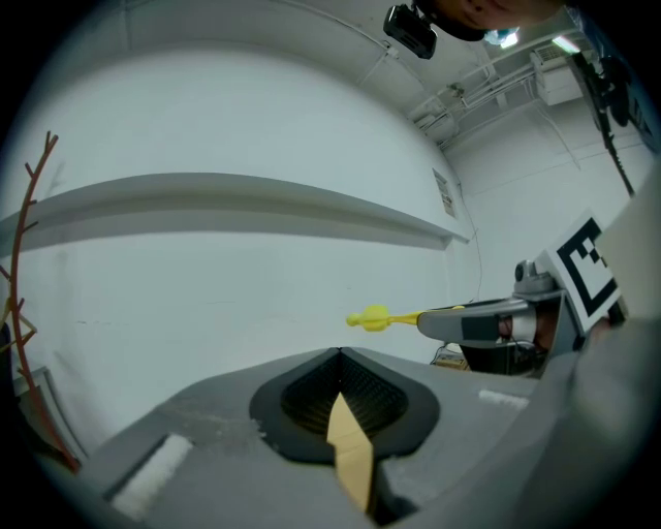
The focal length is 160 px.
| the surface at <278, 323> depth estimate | 573 millimeters |
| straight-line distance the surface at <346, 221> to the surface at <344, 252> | 170 millimeters |
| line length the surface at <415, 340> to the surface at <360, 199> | 1012 millimeters |
